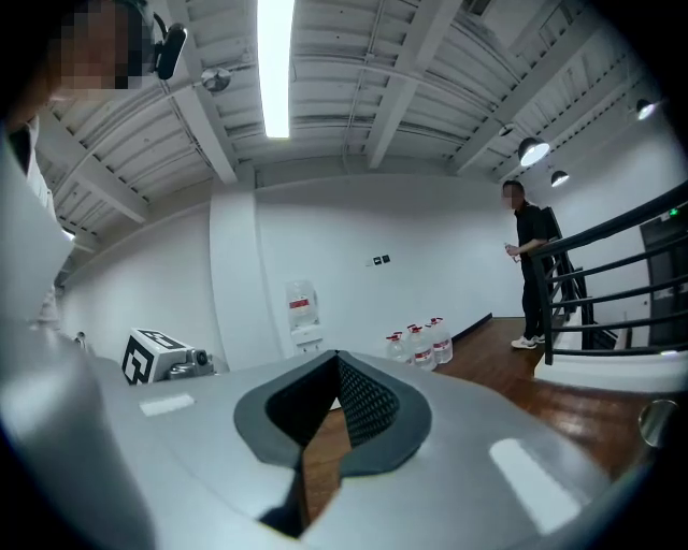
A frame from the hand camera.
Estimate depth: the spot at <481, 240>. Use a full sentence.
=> Along the camera's viewing axis, the spot at <481, 240> is 2.33 m out.
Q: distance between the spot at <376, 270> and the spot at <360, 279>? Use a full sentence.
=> The vector from the spot at <376, 270> to the spot at <360, 279> has a length of 0.24 m.
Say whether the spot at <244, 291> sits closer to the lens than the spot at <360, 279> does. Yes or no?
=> yes
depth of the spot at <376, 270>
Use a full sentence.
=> The spot at <376, 270> lies at roughly 1.95 m from the camera.
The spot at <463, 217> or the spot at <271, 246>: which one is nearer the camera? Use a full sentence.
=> Of the spot at <463, 217> and the spot at <271, 246>, the shallower in depth is the spot at <271, 246>.
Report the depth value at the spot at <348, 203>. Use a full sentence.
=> The z-distance from the camera to the spot at <348, 203> is 2.05 m.
